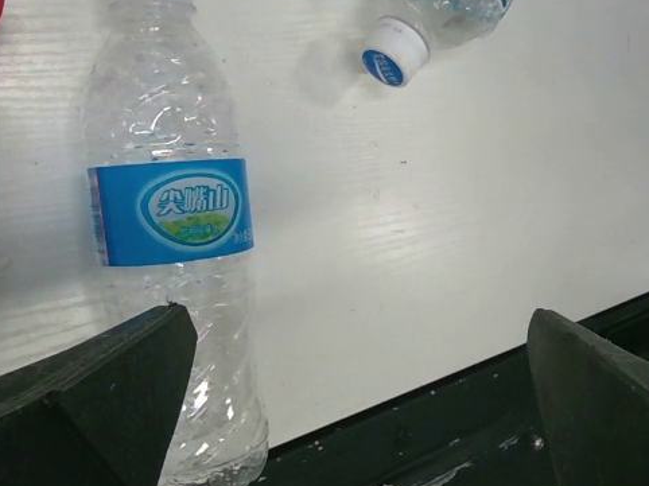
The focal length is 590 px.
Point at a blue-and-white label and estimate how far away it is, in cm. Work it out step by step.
Position in the image: (168, 205)
Edge pixels: (94, 218), (248, 206)
Size in pixels = √((248 − 94)² + (218 − 206)²) = 154 px
Actual size ≈ 5.9 cm
Depth = focal length × actual size / size in pixels = 590 × 5.9 / 154 = 22.6 cm
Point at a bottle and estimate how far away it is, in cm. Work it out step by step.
Position in the image: (160, 132)
Edge pixels: (98, 238), (250, 220)
Size in pixels = √((250 − 98)² + (238 − 220)²) = 153 px
Actual size ≈ 5.8 cm
Depth = focal length × actual size / size in pixels = 590 × 5.8 / 153 = 22.4 cm
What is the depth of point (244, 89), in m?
0.291
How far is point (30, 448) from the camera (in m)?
0.082
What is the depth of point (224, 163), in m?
0.233
